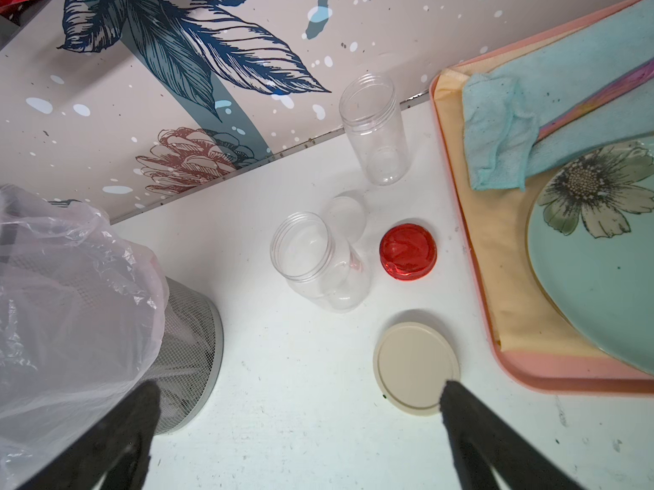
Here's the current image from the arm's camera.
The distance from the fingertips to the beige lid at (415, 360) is 23 cm.
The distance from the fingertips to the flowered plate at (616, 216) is 34 cm.
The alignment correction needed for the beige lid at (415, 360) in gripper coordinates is 12 cm to the right and 15 cm down.
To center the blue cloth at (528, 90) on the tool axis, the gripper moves 27 cm to the right and 8 cm up.
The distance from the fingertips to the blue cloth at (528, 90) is 41 cm.
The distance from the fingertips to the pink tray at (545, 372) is 27 cm.
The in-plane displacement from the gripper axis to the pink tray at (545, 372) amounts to 21 cm to the right and 12 cm down.
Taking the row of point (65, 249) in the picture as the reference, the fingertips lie below it.
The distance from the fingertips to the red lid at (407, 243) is 27 cm.
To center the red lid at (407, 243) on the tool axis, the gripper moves 13 cm to the right and 7 cm down.
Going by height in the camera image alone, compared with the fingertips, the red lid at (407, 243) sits higher.
